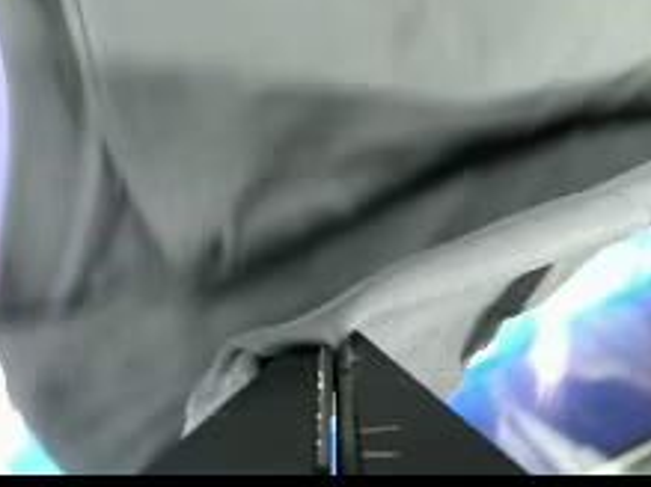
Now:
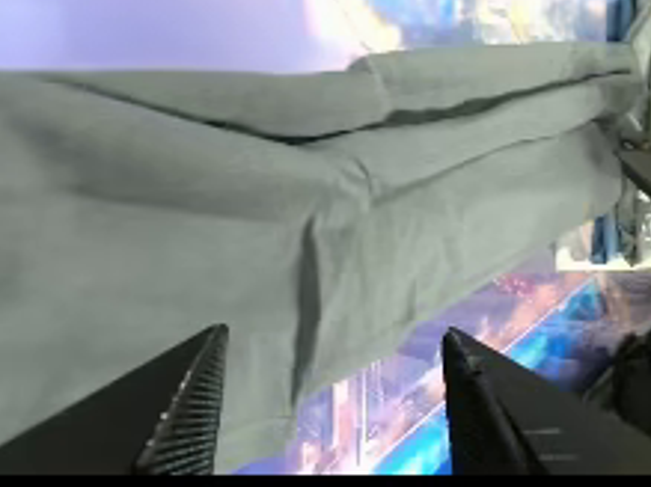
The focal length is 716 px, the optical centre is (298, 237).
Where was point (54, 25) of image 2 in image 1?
out of view
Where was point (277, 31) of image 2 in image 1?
out of view
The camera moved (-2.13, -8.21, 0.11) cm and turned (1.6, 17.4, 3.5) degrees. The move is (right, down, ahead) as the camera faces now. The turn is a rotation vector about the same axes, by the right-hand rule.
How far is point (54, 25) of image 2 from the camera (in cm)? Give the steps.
Same point in image 1: out of view, so can't triangulate
Estimated depth ≈ 26.6 cm
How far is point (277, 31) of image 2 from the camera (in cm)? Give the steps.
Same point in image 1: out of view, so can't triangulate
Estimated depth ≈ 36.5 cm
